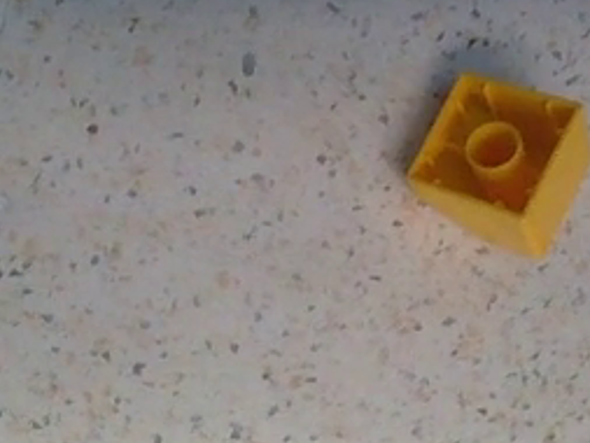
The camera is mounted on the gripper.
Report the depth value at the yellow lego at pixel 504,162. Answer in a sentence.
It's about 22.4 cm away.
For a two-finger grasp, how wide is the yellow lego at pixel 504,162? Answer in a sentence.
It measures about 3.8 cm.
